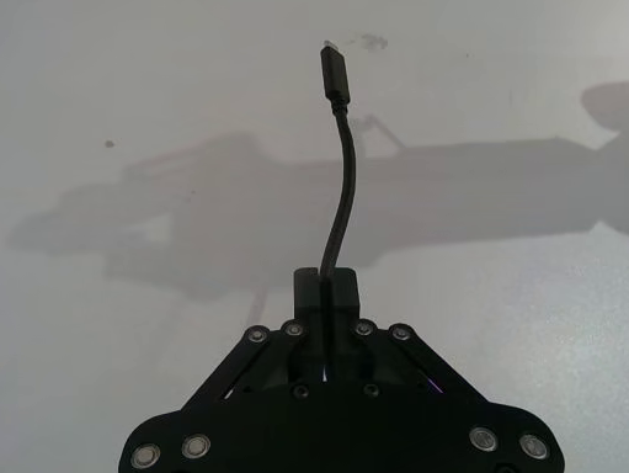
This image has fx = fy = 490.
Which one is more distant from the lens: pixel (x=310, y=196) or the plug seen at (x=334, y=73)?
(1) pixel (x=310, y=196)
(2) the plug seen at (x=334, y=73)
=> 1
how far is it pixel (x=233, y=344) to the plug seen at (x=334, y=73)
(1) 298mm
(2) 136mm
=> 2
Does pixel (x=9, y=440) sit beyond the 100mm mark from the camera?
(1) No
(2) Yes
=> 2
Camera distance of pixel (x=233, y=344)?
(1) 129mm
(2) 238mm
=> 2
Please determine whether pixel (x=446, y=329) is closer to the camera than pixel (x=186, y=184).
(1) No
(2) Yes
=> 2
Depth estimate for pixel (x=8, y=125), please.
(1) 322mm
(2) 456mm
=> 1
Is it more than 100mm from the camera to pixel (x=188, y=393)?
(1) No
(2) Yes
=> 2
